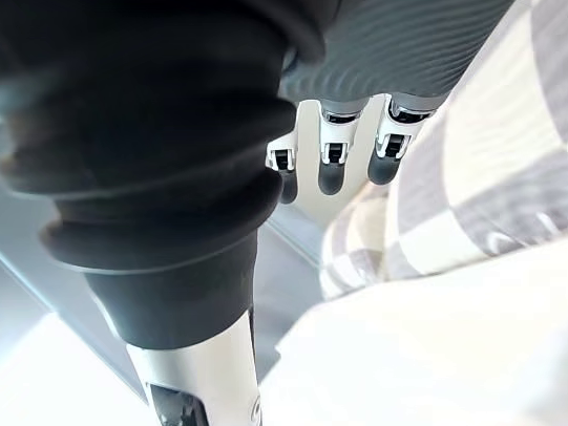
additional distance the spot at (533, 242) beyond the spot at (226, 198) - 188 millimetres.
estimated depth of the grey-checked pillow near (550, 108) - 205 millimetres.
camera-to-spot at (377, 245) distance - 718 millimetres.
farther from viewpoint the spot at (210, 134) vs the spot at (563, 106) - The spot at (563, 106).
